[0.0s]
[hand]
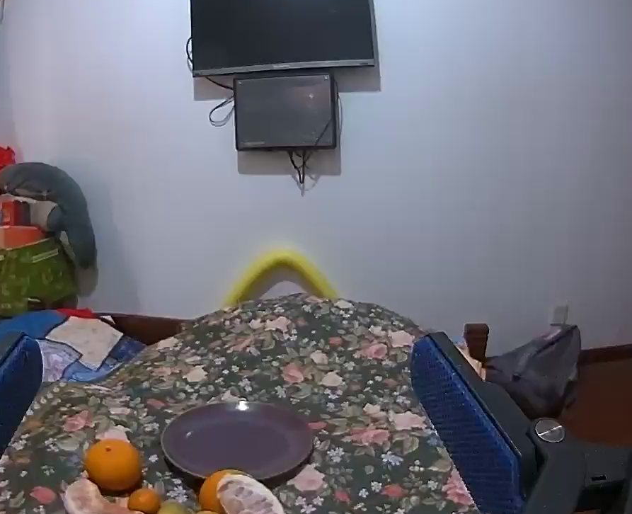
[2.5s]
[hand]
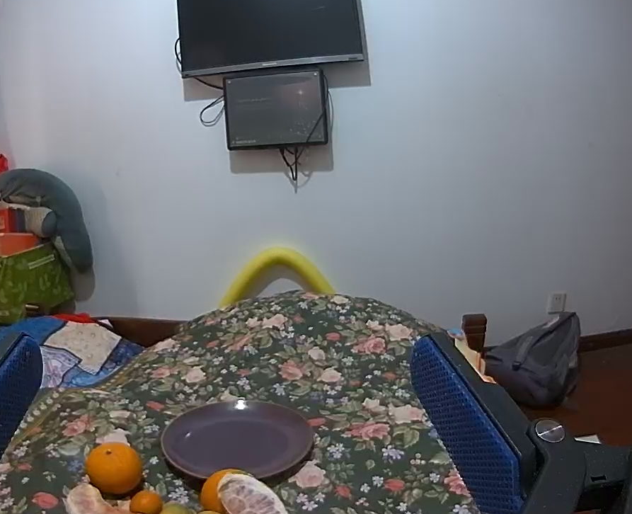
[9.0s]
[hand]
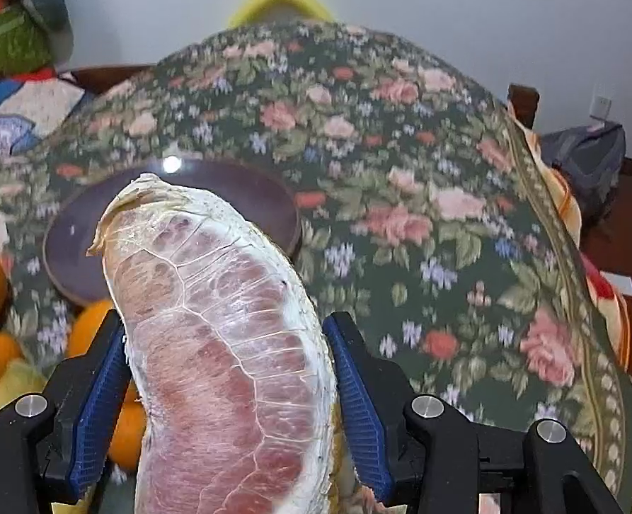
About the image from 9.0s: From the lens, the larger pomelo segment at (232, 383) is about 0.3 ft away.
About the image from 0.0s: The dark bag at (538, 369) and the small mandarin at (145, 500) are 4.8 ft apart.
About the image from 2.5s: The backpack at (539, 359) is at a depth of 4.7 ft.
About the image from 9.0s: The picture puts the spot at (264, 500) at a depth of 0.3 ft.
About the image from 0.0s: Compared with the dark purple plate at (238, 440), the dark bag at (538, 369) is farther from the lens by 2.9 ft.
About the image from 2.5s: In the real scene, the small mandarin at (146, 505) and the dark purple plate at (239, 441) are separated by 0.6 ft, point to point.
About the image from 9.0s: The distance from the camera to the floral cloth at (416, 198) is 1.3 ft.
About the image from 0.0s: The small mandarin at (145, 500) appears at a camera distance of 1.3 ft.
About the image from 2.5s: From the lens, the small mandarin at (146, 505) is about 1.2 ft away.
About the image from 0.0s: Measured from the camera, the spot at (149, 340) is 4.0 ft away.
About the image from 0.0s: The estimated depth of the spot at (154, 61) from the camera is 5.4 ft.
